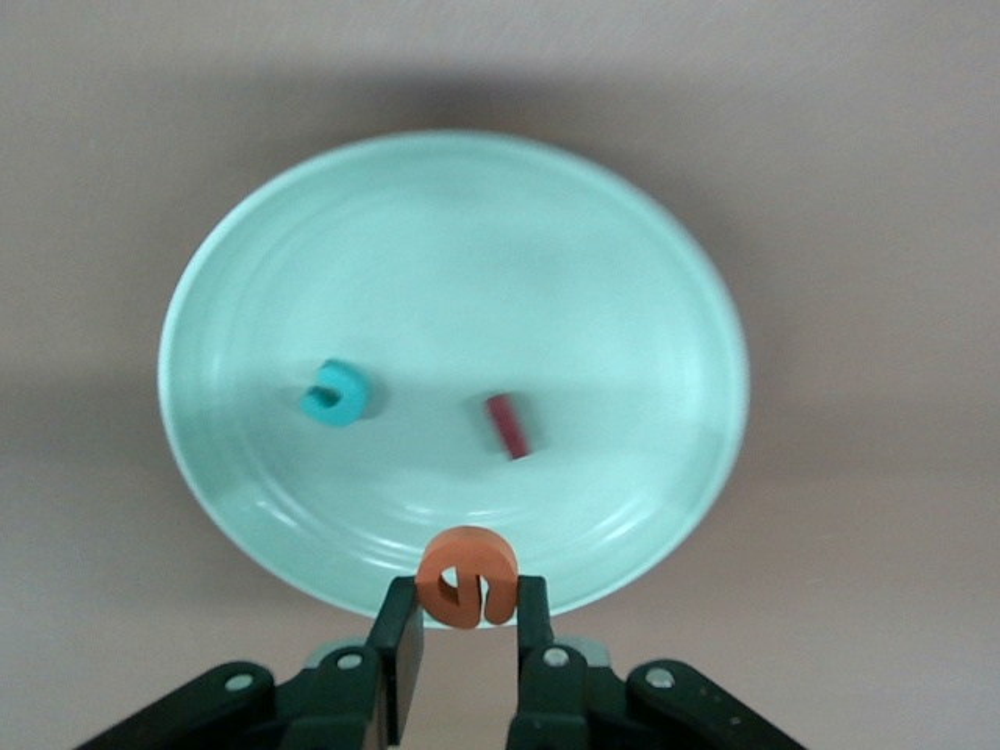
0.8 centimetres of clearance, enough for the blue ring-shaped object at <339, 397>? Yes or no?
No
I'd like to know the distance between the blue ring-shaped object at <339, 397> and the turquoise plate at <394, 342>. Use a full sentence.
distance from the blue ring-shaped object at <339, 397> to the turquoise plate at <394, 342> is roughly 3.0 centimetres
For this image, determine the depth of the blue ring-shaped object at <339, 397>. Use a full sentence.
From the lens, the blue ring-shaped object at <339, 397> is about 22.0 centimetres away.
